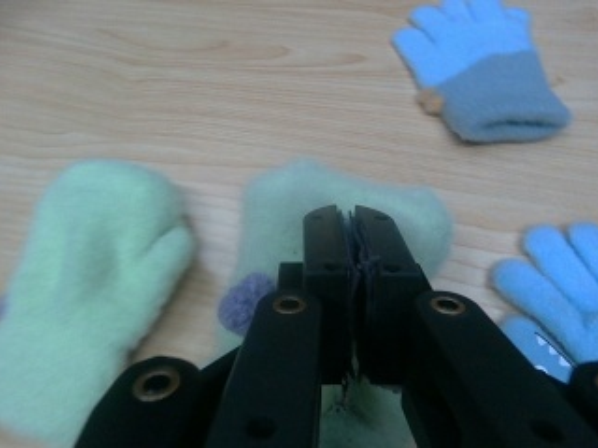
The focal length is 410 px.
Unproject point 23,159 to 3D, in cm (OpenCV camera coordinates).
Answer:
(-15.3, -3.6, 22.6)

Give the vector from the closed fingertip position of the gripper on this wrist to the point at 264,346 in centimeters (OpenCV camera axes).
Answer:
(-1.5, 1.2, -5.2)

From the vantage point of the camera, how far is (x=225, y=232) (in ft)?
0.64

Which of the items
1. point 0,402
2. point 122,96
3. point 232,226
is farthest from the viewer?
point 122,96

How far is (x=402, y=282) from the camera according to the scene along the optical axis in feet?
0.25

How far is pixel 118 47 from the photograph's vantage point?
276 mm

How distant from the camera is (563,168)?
203mm

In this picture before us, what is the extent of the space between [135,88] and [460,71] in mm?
195

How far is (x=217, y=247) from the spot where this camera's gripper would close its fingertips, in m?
0.09

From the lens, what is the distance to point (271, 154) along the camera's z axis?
21.9 cm

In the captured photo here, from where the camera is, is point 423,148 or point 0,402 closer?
point 0,402

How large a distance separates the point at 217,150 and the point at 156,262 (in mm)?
79

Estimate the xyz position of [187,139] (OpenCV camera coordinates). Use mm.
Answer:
(-62, -48, 228)

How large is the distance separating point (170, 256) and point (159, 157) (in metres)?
0.07

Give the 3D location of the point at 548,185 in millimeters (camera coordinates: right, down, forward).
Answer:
(123, -19, 198)

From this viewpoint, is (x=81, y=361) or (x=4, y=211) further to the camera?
(x=4, y=211)

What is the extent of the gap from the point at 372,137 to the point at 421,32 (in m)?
0.09

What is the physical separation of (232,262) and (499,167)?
0.466ft

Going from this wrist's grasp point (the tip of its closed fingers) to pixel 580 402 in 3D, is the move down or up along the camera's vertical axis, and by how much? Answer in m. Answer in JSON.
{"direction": "down", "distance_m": 0.017}

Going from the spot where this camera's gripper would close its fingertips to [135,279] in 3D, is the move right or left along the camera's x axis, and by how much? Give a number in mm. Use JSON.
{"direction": "left", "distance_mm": 76}

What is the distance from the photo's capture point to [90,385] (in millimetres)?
148

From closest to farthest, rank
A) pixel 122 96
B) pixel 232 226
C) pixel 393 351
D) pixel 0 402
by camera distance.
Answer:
1. pixel 393 351
2. pixel 0 402
3. pixel 232 226
4. pixel 122 96

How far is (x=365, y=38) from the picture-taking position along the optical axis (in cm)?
26.6

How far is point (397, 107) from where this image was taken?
0.758ft

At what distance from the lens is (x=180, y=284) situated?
0.595 ft

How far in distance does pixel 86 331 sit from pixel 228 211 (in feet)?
0.26

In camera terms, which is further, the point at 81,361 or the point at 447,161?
the point at 447,161
